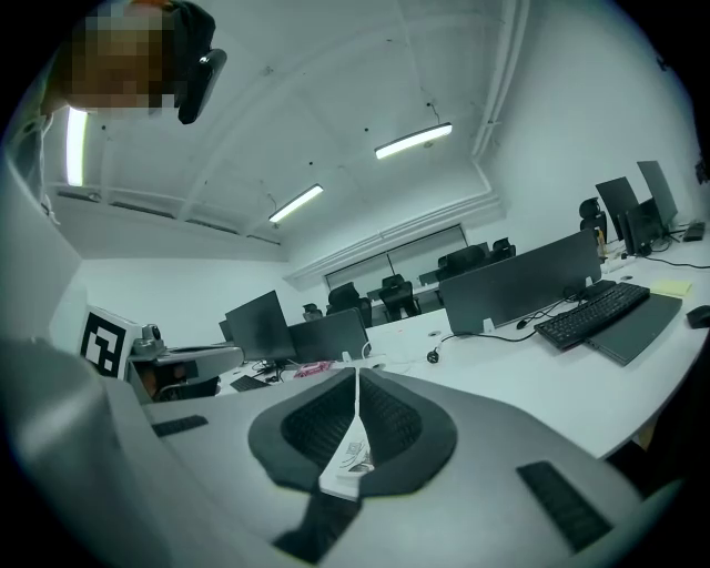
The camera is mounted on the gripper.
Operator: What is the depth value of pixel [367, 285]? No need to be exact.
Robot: 4.3 m
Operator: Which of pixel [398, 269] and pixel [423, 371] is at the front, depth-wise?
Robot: pixel [423, 371]
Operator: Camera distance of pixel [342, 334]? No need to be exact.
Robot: 0.8 m
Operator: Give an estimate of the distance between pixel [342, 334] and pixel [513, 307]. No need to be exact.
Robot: 0.8 m
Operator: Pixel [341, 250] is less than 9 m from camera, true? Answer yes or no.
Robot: yes
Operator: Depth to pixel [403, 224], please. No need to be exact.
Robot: 3.2 m
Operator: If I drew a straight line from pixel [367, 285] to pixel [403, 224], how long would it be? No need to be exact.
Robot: 1.8 m
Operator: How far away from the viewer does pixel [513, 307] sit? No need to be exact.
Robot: 0.5 m
